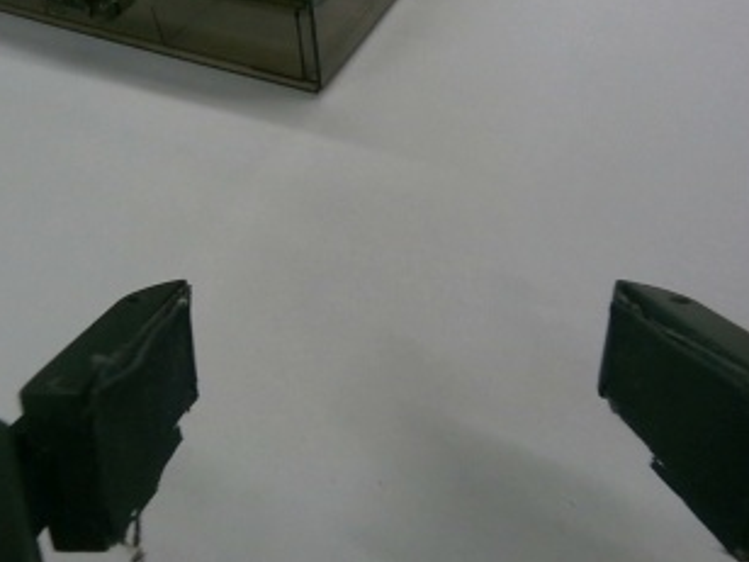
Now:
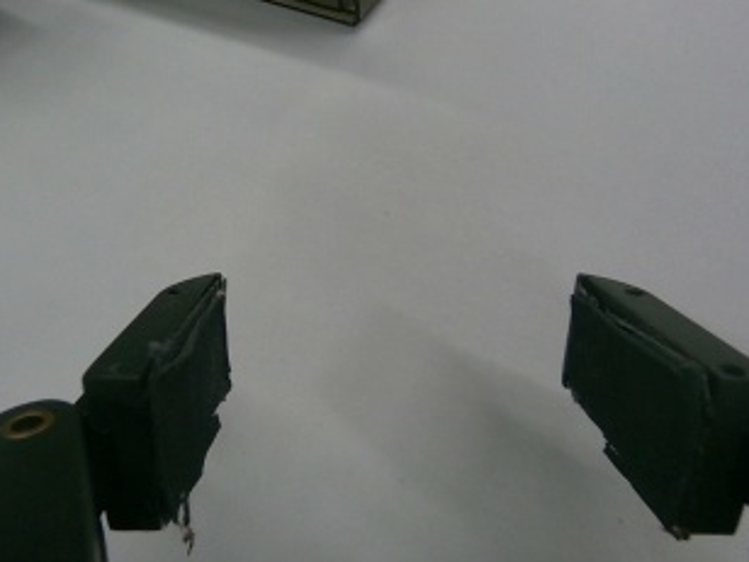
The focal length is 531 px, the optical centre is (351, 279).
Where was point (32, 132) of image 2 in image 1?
[12, 186]
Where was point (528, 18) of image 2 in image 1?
[468, 87]
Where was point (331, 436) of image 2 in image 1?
[297, 458]
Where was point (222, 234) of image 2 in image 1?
[193, 276]
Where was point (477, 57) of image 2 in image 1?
[424, 120]
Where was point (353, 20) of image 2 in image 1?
[315, 88]
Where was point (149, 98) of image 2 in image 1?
[125, 155]
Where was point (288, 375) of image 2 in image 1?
[255, 403]
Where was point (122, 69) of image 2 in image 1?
[100, 129]
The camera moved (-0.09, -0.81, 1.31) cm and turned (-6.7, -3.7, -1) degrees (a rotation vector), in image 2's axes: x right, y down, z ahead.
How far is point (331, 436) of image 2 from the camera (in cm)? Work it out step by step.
Match in image 1: (297, 458)
Lens distortion: small
With the camera's turn undone = (297, 458) rotated by (6.7, 3.7, 1) degrees = (330, 390)
Disparity in y = 390 - 436 = -46 px
Pixels from centre = 390 - 279 = 111 px
Depth = (focal length * move down - pixels from centre * move ahead) / disparity = (531 * (-0.81) - 111 * 1.31) / (-46) = (-430.11 - 145.41) / (-46) = -575.52 / (-46) = 12.5 cm
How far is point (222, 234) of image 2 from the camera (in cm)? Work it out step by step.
Match in image 1: (193, 276)
Lens distortion: small
With the camera's turn undone = (193, 276) rotated by (6.7, 3.7, 1) degrees = (229, 212)
Disparity in y = 212 - 234 = -22 px
Pixels from centre = 212 - 279 = -67 px
Depth = (focal length * move down - pixels from centre * move ahead) / disparity = (531 * (-0.81) - (-67) * 1.31) / (-22) = (-430.11 - (-87.77)) / (-22) = -342.34 / (-22) = 15.6 cm
